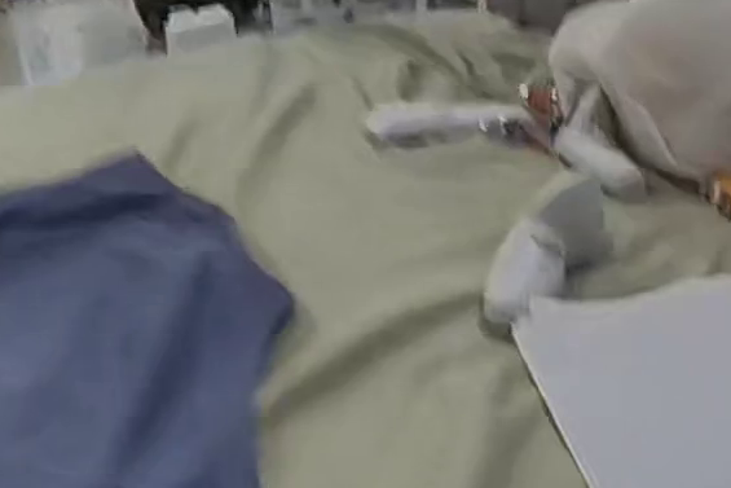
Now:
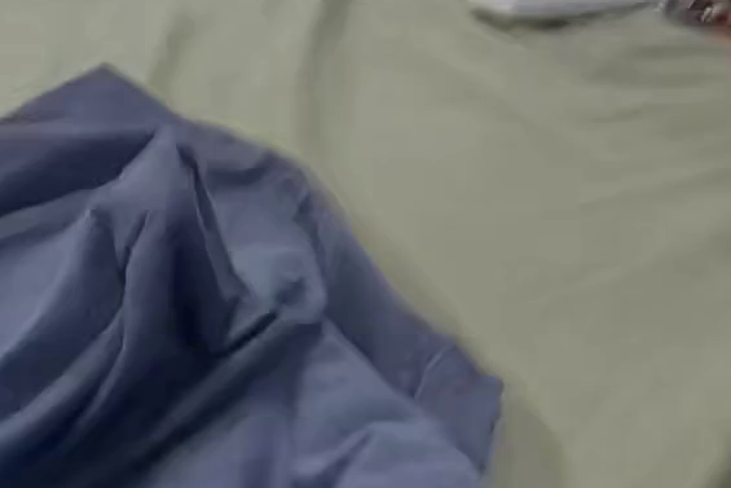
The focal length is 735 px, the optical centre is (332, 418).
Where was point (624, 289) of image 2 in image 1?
[371, 273]
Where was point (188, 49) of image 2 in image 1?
[188, 144]
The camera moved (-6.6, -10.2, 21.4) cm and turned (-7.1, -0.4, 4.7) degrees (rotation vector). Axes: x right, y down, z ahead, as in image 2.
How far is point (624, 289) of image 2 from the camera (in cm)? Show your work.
Match in image 1: (371, 273)
Lens distortion: too large to triangulate
Depth by eye ≈ 19.6 cm
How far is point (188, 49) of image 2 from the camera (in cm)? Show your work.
Match in image 1: (188, 144)
Lens distortion: too large to triangulate
Depth by eye ≈ 38.3 cm
